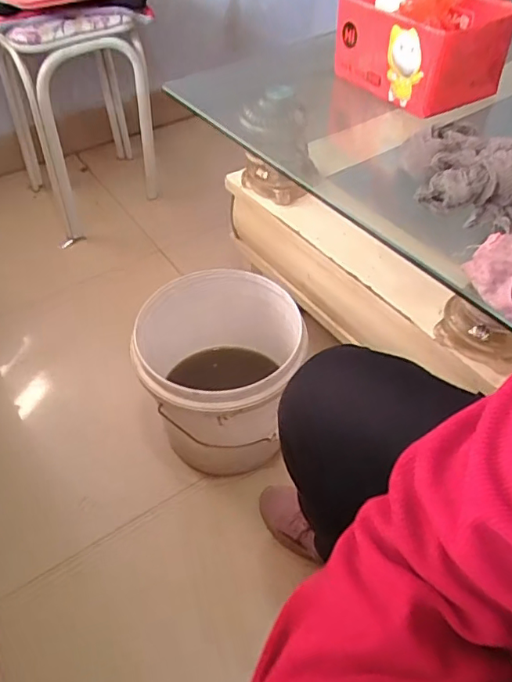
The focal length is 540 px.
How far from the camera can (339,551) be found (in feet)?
1.146

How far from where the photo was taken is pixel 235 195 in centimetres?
103.8

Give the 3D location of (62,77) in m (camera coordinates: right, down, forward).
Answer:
(-0.427, -0.582, 1.195)

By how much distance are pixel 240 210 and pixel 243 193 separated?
3.5 cm

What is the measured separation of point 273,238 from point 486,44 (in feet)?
1.454

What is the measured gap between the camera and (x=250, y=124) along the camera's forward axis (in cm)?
89.3

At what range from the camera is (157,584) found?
0.831 meters

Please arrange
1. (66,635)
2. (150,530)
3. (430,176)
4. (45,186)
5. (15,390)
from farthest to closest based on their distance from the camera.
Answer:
(45,186), (15,390), (150,530), (66,635), (430,176)

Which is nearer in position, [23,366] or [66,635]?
[66,635]

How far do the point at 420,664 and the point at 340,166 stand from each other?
0.963 metres

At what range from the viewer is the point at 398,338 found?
0.853 m

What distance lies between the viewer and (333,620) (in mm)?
308

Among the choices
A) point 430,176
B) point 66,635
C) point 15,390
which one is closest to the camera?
point 430,176

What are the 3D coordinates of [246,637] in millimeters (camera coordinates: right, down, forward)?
(-14, 431, 790)

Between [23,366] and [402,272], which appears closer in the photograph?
[402,272]

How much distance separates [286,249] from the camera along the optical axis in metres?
0.994

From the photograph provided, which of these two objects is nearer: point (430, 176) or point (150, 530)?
point (430, 176)

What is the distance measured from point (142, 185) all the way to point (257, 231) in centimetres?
59.4

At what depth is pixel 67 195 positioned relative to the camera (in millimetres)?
1402

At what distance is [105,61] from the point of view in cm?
125.0

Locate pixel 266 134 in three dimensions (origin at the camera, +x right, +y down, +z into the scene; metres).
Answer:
(0.018, -0.346, 0.908)

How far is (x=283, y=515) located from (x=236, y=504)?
111 mm

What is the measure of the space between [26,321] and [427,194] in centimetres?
90.0
